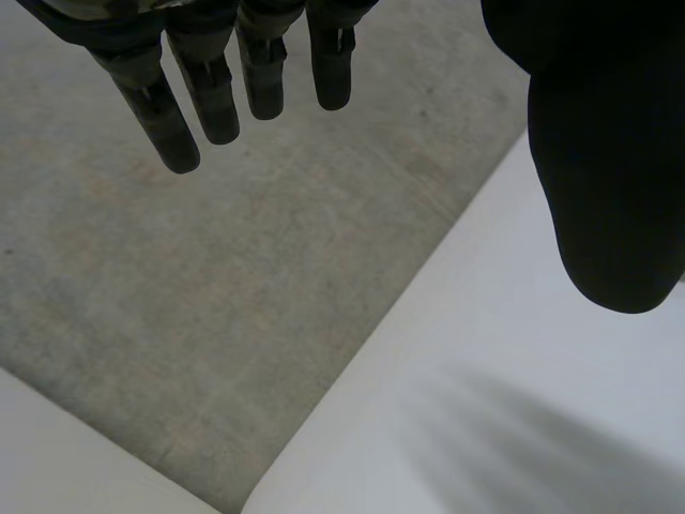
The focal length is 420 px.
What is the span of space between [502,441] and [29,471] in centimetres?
49.0

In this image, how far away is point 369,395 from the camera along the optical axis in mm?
502

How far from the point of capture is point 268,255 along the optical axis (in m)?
0.63

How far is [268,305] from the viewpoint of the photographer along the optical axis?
0.63 m

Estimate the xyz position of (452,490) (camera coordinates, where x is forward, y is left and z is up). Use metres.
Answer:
(0.288, -0.075, -0.159)

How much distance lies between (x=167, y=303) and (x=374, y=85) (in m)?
0.45

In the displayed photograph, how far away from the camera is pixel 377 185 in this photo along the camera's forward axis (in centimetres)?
65.9

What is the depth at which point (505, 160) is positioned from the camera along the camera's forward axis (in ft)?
2.26

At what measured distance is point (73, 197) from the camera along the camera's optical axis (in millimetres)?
572

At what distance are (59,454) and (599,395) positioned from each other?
0.57 m

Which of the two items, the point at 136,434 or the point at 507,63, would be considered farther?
the point at 507,63

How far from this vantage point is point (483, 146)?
695mm

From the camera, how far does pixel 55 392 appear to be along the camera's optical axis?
57.1 centimetres

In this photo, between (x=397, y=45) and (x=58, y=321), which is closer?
(x=58, y=321)

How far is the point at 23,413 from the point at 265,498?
0.32m

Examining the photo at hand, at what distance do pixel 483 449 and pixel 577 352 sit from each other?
9.2 centimetres

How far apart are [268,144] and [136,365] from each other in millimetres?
371

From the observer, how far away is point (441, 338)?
1.470ft

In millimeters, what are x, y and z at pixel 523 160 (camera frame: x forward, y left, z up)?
(613, -264, 147)

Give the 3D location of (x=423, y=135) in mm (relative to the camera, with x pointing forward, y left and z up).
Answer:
(674, -128, 201)

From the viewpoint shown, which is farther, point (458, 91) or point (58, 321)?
point (458, 91)
